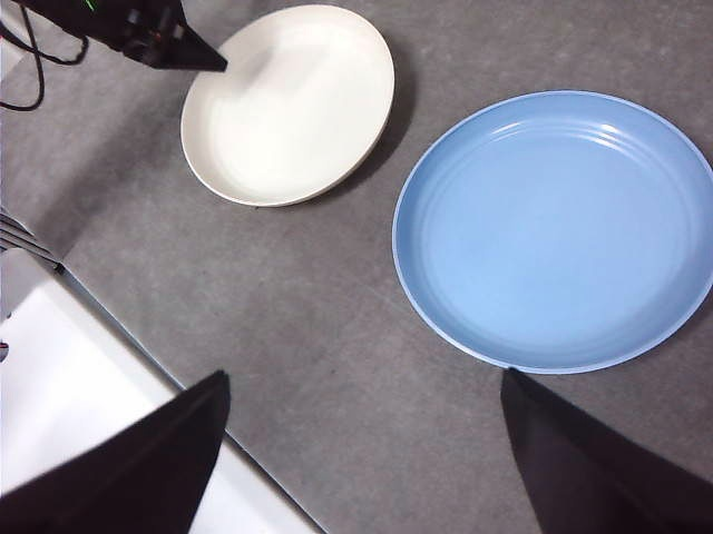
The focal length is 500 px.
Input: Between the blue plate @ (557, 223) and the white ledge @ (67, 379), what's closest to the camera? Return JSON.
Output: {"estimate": "blue plate"}
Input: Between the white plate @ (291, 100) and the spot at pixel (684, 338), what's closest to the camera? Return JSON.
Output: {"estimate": "spot at pixel (684, 338)"}
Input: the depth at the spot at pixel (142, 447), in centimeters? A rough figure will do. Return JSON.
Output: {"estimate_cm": 9}
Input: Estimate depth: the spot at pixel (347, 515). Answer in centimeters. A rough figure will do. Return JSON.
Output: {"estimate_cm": 32}
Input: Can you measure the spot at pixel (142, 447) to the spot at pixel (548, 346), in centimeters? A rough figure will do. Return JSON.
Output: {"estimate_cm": 27}
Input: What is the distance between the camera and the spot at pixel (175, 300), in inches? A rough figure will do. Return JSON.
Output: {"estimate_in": 17}
